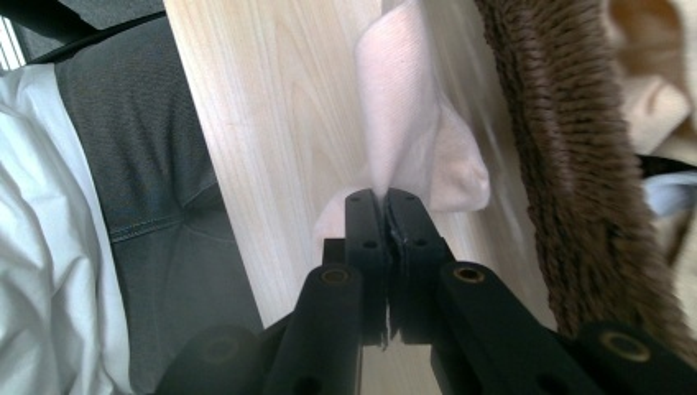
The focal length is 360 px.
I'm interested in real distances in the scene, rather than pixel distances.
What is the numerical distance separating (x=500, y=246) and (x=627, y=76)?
0.103 meters

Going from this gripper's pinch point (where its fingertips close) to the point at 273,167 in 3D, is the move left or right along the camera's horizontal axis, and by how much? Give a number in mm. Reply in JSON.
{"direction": "left", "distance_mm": 57}

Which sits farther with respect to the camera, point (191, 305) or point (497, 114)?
point (191, 305)

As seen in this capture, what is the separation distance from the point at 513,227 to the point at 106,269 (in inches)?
13.91

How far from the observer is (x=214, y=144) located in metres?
0.237

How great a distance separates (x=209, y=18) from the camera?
0.752ft

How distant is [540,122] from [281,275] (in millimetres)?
174

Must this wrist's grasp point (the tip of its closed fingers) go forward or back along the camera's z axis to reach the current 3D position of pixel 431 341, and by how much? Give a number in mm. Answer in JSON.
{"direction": "back", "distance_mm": 30}

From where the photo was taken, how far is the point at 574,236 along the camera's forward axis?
0.495 feet

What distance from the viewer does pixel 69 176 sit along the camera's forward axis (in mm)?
323

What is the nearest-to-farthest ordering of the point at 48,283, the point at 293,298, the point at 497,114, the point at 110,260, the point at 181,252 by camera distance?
the point at 497,114
the point at 293,298
the point at 48,283
the point at 110,260
the point at 181,252

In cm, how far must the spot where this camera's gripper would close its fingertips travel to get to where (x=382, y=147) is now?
2.4

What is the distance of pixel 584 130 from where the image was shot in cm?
10.4

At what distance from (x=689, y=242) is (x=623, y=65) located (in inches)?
3.31

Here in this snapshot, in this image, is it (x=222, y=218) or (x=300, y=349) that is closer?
(x=300, y=349)

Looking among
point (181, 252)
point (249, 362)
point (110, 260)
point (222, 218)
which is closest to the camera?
point (249, 362)

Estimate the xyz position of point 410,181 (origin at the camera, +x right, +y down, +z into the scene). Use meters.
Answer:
(0.026, -0.006, 0.149)

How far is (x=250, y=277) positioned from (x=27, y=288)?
20.8 centimetres

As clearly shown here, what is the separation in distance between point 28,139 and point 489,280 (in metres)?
0.391

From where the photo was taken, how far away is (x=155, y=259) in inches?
14.08

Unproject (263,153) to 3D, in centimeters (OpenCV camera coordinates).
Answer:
(-5.4, -2.8, 23.1)

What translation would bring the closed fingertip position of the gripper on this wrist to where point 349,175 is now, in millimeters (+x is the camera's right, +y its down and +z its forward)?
(-8, -20, 110)

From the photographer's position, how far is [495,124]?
0.203 metres

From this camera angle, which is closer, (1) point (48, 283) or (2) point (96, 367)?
(1) point (48, 283)

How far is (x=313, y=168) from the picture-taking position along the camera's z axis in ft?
0.741

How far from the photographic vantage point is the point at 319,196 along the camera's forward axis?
0.227m

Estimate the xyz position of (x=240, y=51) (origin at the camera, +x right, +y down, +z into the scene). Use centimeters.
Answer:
(-6.8, -9.3, 22.7)
